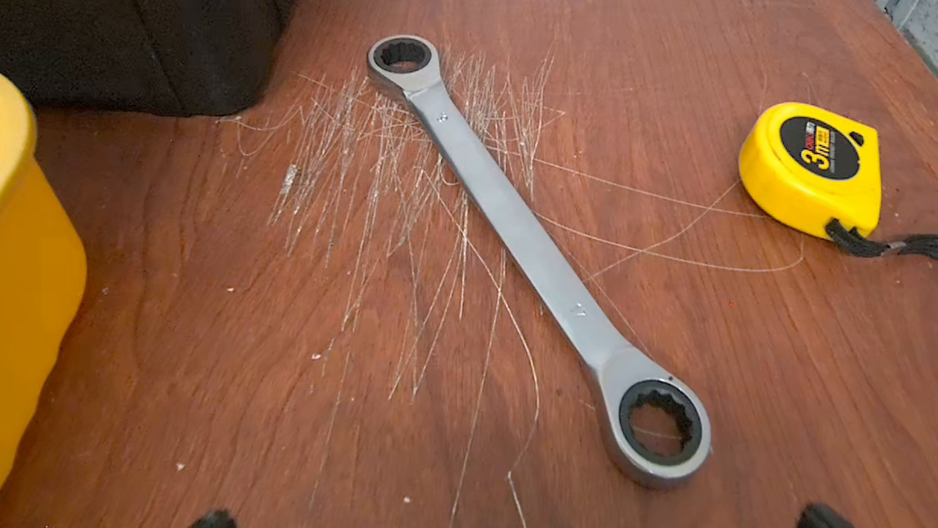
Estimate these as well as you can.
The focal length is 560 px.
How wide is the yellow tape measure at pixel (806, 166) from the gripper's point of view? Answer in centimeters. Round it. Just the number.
6
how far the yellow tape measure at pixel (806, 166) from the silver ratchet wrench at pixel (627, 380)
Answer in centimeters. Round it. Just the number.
13
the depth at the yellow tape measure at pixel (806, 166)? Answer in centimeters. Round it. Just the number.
24
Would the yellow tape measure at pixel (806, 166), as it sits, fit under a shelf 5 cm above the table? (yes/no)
yes
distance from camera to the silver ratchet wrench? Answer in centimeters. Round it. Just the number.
19
